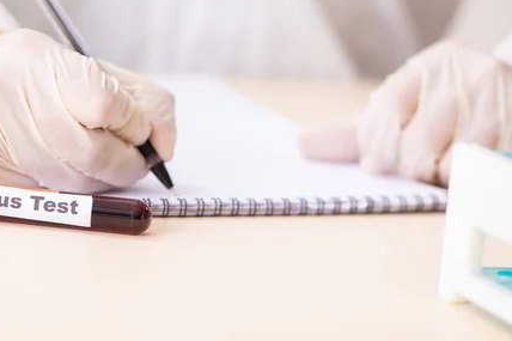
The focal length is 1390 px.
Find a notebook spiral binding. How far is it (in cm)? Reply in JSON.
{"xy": [296, 205], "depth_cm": 67.6}
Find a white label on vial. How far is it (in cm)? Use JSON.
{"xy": [23, 204], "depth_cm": 62.4}
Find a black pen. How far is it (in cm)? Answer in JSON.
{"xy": [67, 31], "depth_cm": 69.4}
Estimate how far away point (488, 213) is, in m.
0.548
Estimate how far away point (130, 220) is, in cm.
62.2
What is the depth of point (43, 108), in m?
0.652
